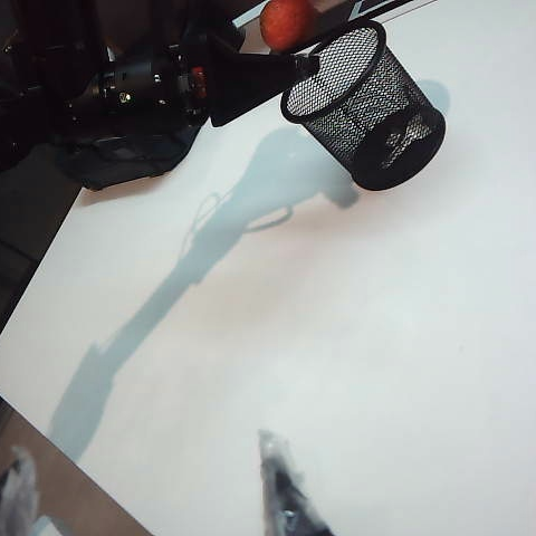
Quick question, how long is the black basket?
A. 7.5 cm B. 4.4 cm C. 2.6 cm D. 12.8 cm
D
